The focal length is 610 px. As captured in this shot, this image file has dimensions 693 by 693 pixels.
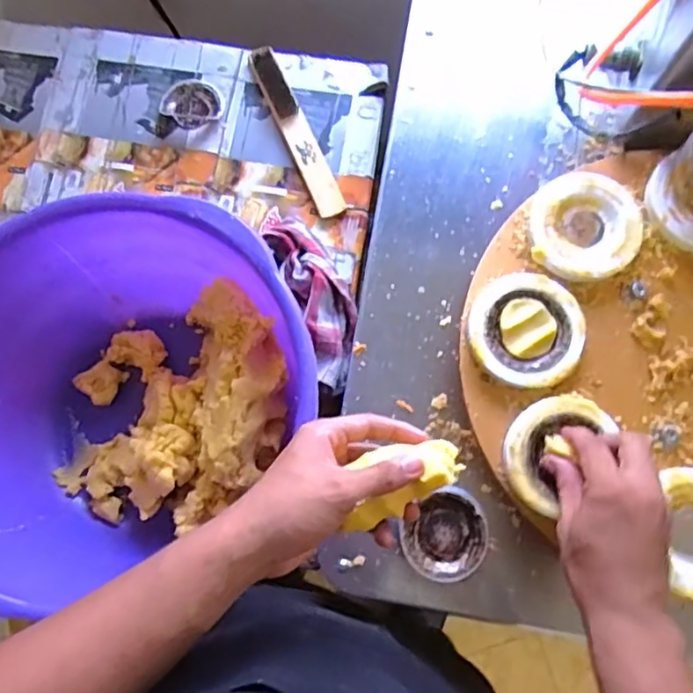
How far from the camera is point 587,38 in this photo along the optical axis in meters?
0.645

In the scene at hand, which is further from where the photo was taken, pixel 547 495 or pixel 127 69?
pixel 127 69

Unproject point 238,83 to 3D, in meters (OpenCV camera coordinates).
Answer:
(-0.127, -0.310, 0.721)

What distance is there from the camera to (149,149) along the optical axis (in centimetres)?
71.1

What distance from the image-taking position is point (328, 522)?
15.58 inches

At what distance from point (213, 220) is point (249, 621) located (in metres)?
0.326

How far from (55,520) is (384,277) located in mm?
402

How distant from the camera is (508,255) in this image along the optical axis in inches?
22.32

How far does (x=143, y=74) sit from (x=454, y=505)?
60.3cm

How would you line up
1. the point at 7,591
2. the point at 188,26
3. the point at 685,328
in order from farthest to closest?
the point at 188,26
the point at 685,328
the point at 7,591

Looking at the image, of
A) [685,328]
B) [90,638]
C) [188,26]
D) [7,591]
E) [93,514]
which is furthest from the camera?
[188,26]

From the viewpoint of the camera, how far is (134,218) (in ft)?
1.829

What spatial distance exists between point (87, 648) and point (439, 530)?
301mm

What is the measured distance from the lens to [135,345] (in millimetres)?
640

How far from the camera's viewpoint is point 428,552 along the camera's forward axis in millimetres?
535

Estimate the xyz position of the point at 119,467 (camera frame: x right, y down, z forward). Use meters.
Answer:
(-0.228, 0.121, 0.614)

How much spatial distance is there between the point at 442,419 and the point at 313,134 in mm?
362

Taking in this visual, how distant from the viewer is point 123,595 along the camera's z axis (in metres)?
0.358

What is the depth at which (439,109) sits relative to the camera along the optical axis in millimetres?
650

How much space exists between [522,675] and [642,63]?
3.820 ft

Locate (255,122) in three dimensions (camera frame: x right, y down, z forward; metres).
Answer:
(-0.107, -0.263, 0.719)

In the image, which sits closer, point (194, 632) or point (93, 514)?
point (194, 632)

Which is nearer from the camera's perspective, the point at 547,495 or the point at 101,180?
the point at 547,495
